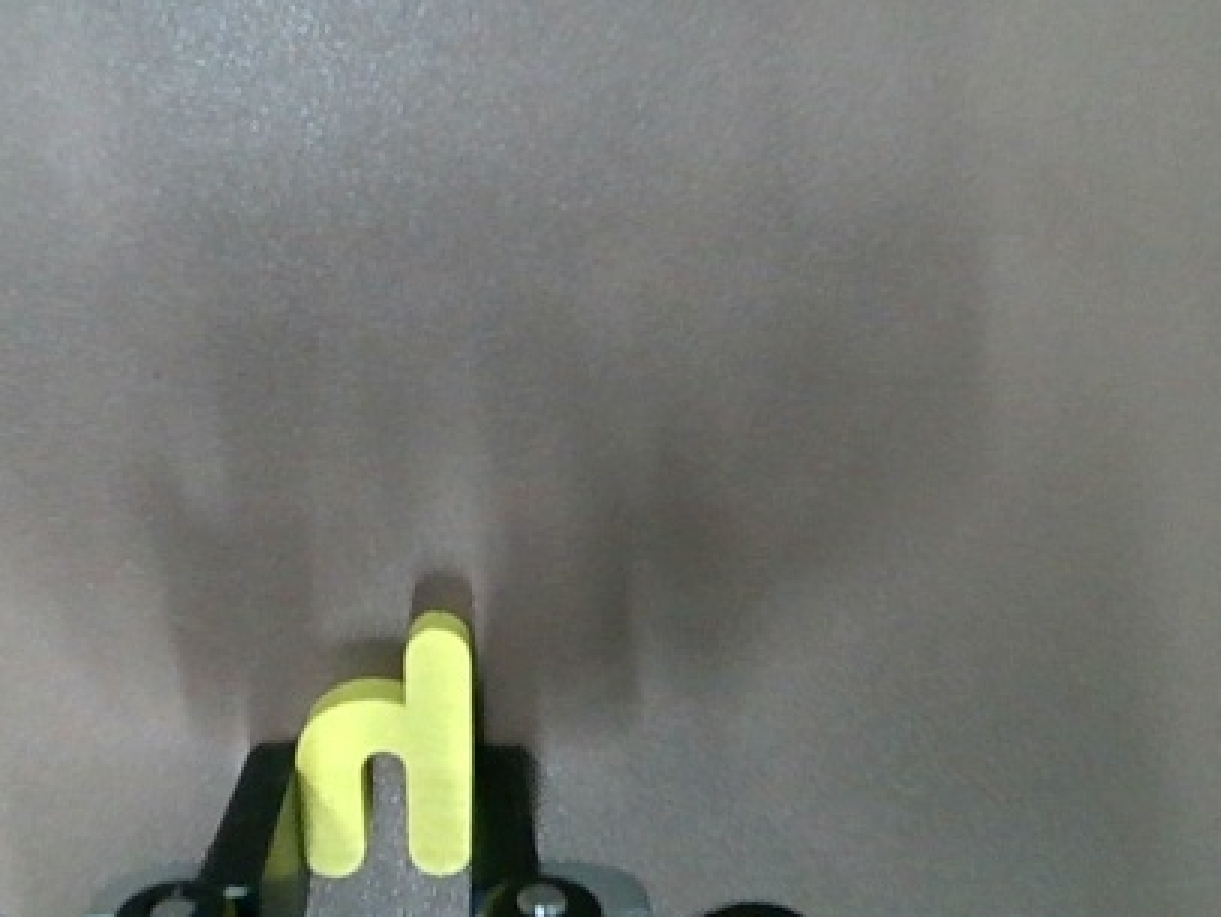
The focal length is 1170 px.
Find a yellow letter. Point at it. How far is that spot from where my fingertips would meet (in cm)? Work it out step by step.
Where the fingertips would meet: pixel (386, 807), depth ≈ 16.4 cm
Yellow letter: pixel (419, 723), depth ≈ 14.5 cm
Ahead = object depth − fingertip depth = 14.5 − 16.4 = -1.9 cm
Right of the fingertips ≈ 0.5 cm
Down from the fingertips ≈ -1.7 cm
Straight-line distance = √(ahead² + right² + down²) = √((-1.9)² + 0.5² + (-1.7)²) = 2.6 cm
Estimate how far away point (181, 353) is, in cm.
14.8
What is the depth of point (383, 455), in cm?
15.0
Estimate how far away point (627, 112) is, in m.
0.143
